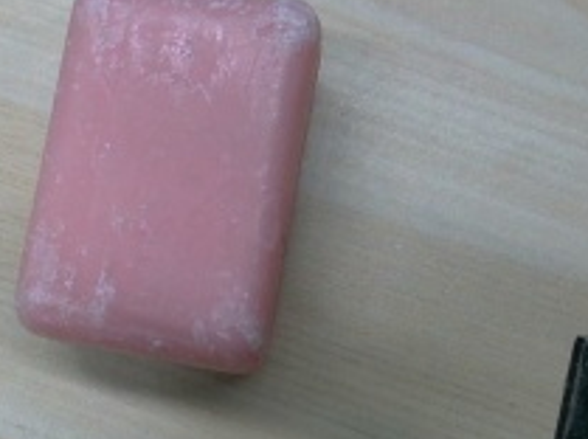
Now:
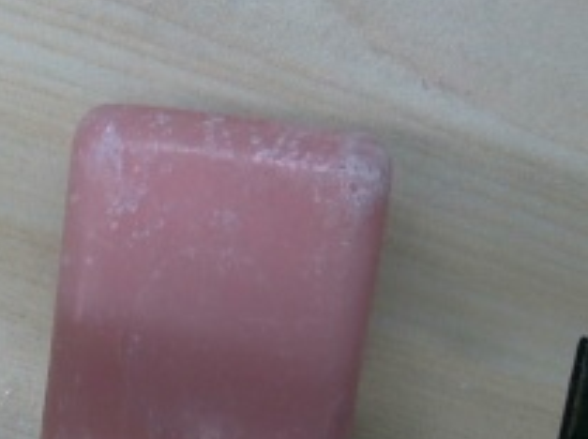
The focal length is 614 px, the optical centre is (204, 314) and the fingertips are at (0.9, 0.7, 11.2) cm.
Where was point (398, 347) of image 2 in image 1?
[336, 210]
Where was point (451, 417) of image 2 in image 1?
[387, 275]
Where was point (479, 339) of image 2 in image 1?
[411, 206]
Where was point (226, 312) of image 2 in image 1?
[180, 126]
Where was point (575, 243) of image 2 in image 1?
[494, 126]
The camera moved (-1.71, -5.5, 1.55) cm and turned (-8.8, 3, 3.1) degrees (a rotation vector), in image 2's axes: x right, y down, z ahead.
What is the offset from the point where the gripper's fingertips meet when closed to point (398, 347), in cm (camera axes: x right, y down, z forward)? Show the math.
Match in image 1: (336, 210)
Lens distortion: small
Corrected for the turn = (336, 210) rotated by (8.8, -3, -3.1) degrees = (299, 105)
Parallax in y = 105 − 347 = -242 px
Pixels from centre = 105 − 314 = -209 px
Depth = (focal length × move down − pixels from centre × move ahead) / parallax = (614 × (-5.5) − (-209) × 1.55) / (-242) = (-3377 − (-323.95)) / (-242) = -3053.05 / (-242) = 12.6 cm
Right of the camera = (x − centre x) × depth / focal length = (398 − 204) × 12.6 / 614 = 4.0 cm
Down from the camera = (y − centre y) × depth / focal length = (347 − 314) × 12.6 / 614 = 0.7 cm
From the fingertips = (right, down, depth) − fingertips = (4.0, 0.7, 12.6) − (0.9, 0.7, 11.2) = (3.1, 0.0, 1.4) cm
Is that point where the fingertips would close? maybe
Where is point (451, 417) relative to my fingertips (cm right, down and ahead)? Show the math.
Match in image 1: (387, 275)
Lens distortion: small
Corrected for the turn = (387, 275) rotated by (8.8, -3, -3.1) degrees = (351, 171)
Parallax in y = 171 − 417 = -246 px
Pixels from centre = 171 − 314 = -143 px
Depth = (focal length × move down − pixels from centre × move ahead) / parallax = (614 × (-5.5) − (-143) × 1.55) / (-246) = (-3377 − (-221.65)) / (-246) = -3155.35 / (-246) = 12.8 cm
Right of the camera = (x − centre x) × depth / focal length = (451 − 204) × 12.8 / 614 = 5.1 cm
Down from the camera = (y − centre y) × depth / focal length = (417 − 314) × 12.8 / 614 = 2.1 cm
From the fingertips = (right, down, depth) − fingertips = (5.1, 2.1, 12.8) − (0.9, 0.7, 11.2) = (4.2, 1.4, 1.6) cm
Is that point where the fingertips would close? no
